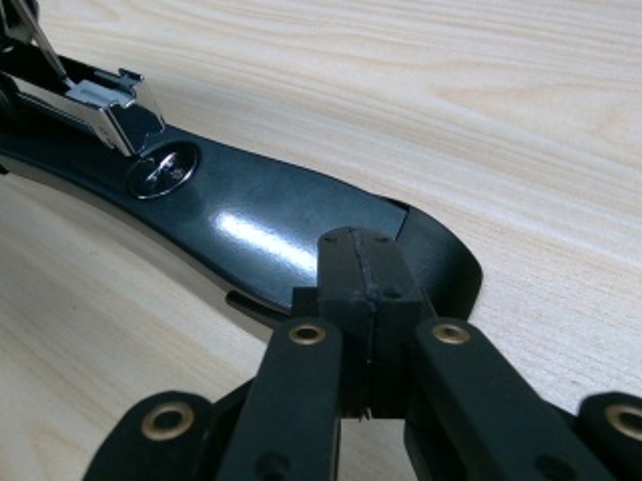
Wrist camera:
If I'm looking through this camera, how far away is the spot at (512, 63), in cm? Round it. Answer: 18 centimetres
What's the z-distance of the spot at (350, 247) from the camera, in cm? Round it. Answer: 9 centimetres
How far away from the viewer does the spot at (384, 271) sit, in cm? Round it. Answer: 8 centimetres
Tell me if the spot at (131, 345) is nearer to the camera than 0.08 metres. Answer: No
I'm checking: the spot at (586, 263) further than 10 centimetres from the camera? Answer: Yes
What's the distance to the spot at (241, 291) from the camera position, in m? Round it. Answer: 0.12 metres
